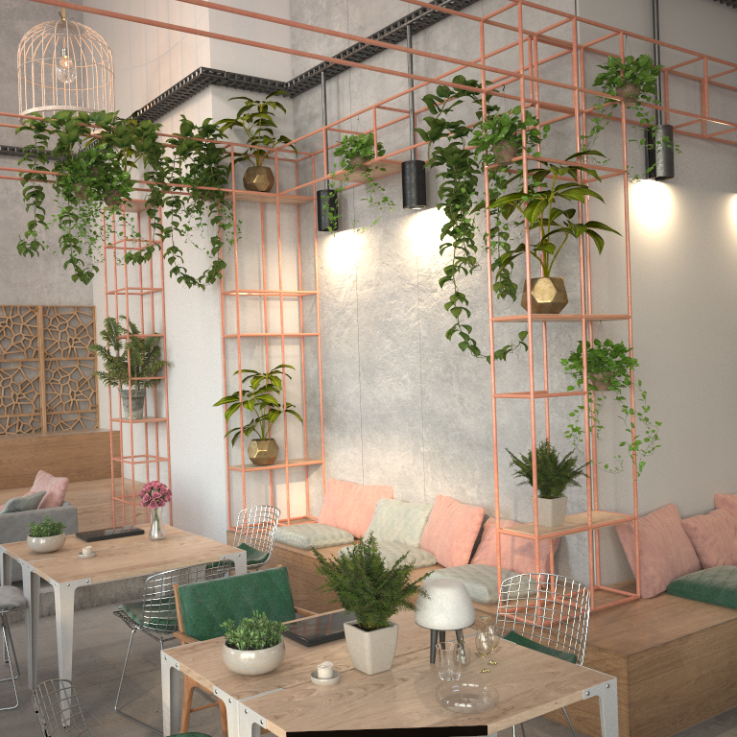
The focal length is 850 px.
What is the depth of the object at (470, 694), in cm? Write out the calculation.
Endpoints: (435, 696), (498, 696)
Real span ~ 21.6 cm
Span in pixels = 498 - 435 = 63 px
Distance = focal length * real span / span in pixels = 850 * 21.6 / 63 = 291.4 cm
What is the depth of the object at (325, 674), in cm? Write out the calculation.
Endpoints: (310, 674), (340, 675)
Real span ~ 11.1 cm
Span in pixels = sqrt((340 - 310)**2 + (675 - 674)**2) = 30 px
Distance = focal length * real span / span in pixels = 850 * 11.1 / 30 = 314.5 cm
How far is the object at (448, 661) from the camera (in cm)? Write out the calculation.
Endpoints: (449, 641), (449, 681)
Real span ~ 15.1 cm
Span in pixels = 681 - 641 = 40 px
Distance = focal length * real span / span in pixels = 850 * 15.1 / 40 = 320.9 cm
